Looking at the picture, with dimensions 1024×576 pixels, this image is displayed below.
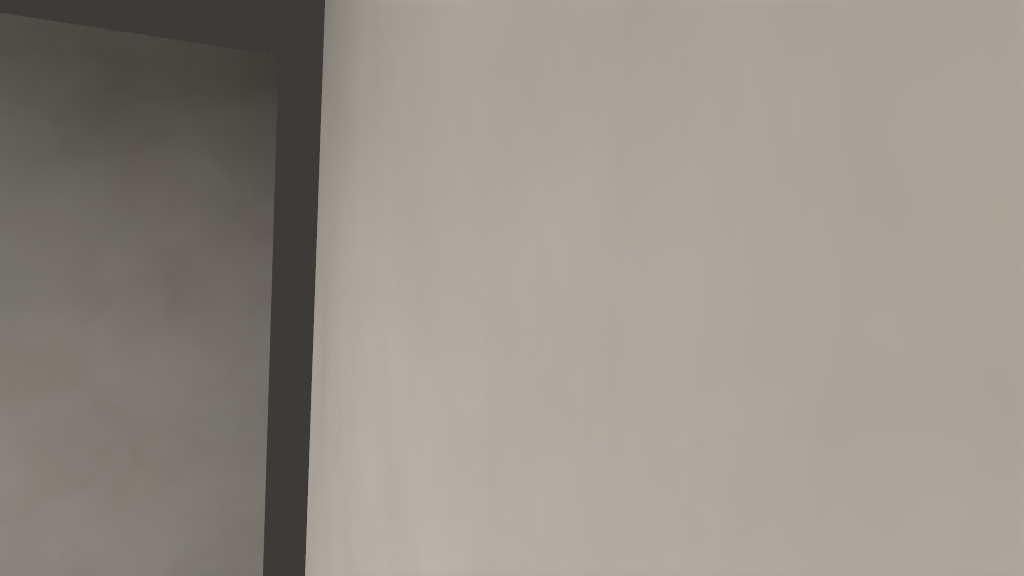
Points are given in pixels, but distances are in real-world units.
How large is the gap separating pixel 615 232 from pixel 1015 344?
0.097m

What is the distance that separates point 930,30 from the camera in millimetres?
93

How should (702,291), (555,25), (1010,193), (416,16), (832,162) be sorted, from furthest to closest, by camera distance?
(416,16)
(555,25)
(702,291)
(832,162)
(1010,193)

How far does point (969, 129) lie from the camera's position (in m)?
0.088

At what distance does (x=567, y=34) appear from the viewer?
7.74 inches

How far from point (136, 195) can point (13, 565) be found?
1400 millimetres

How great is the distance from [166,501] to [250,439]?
371 millimetres

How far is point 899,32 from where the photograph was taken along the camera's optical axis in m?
0.098

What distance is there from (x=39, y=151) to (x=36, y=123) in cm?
9.6

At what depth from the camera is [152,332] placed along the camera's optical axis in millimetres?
2459

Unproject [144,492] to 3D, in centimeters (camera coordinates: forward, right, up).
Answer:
(249.3, -140.3, -78.0)

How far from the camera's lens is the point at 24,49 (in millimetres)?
2237

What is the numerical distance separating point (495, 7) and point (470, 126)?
0.157 feet

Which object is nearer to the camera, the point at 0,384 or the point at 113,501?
the point at 0,384

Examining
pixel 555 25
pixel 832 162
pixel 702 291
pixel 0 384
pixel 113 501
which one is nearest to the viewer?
pixel 832 162

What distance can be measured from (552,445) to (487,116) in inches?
5.19

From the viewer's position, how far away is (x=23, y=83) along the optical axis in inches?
88.33

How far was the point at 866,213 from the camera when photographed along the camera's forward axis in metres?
0.102

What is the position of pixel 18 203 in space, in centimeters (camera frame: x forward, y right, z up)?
(226.6, -171.1, 29.3)

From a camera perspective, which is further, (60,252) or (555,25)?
(60,252)

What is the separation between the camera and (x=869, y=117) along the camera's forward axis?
102mm

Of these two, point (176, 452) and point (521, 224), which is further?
point (176, 452)

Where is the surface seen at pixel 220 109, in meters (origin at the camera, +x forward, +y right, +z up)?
(2.486, -1.109, 0.679)
